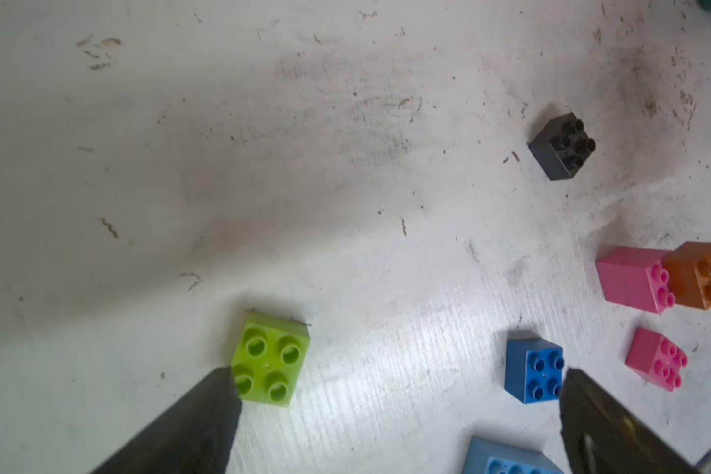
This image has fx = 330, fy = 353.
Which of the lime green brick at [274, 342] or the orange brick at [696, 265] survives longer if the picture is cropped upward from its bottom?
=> The orange brick
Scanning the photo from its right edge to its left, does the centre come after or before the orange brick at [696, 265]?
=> After
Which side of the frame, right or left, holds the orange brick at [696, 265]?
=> Right
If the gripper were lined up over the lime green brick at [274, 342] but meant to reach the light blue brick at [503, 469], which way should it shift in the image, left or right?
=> Right
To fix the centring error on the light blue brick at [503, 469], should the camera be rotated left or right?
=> Right
